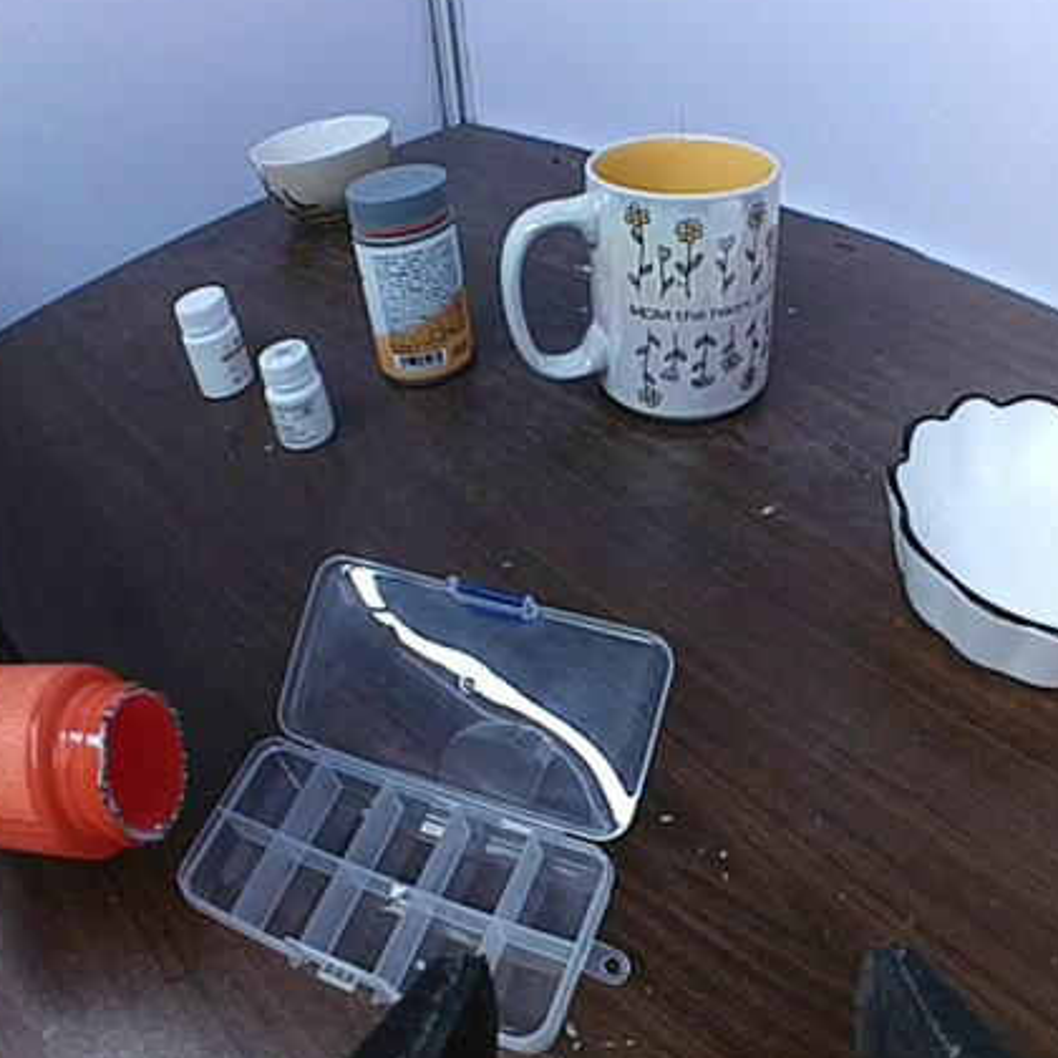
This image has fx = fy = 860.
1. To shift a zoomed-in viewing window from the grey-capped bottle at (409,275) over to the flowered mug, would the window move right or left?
Right
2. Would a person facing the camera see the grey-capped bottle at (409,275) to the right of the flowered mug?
Yes
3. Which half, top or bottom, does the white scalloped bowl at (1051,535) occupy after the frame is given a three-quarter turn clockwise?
Top
